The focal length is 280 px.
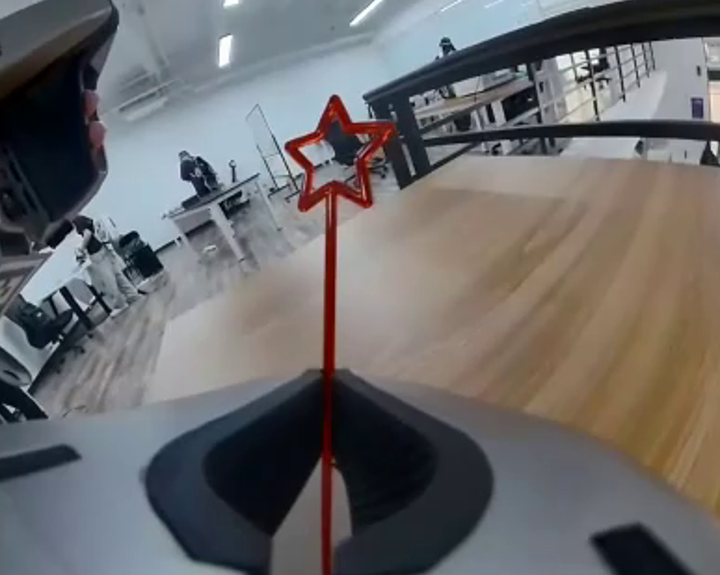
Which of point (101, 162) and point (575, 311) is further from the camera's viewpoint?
point (575, 311)

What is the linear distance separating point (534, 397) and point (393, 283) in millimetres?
213

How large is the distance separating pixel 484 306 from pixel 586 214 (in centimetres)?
20.1

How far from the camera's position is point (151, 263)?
165.00 inches

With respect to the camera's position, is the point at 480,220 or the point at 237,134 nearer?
the point at 480,220

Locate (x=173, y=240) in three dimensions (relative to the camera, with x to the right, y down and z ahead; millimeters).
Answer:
(-4209, -938, 5475)

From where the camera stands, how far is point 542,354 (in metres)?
0.215

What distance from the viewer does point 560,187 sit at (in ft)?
1.251

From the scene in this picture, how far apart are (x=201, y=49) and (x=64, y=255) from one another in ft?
16.179

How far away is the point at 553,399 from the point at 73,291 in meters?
6.000

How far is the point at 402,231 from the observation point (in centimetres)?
46.9

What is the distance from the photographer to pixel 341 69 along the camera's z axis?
206.78 inches

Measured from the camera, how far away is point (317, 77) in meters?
5.139

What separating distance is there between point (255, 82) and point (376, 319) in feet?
21.861

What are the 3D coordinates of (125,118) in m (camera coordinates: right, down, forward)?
(-4.893, -3.387, 3.961)

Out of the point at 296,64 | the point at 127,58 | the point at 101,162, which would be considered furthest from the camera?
the point at 296,64

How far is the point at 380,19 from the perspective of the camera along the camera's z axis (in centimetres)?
470.0

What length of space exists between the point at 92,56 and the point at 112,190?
23.146ft

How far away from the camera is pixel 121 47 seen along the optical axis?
235.1cm

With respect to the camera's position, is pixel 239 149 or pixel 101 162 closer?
pixel 101 162

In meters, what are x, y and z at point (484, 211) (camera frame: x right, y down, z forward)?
(0.198, -0.114, 0.417)

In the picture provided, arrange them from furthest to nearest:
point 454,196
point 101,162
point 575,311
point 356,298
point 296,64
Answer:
point 296,64, point 454,196, point 356,298, point 575,311, point 101,162

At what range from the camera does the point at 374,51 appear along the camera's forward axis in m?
5.293
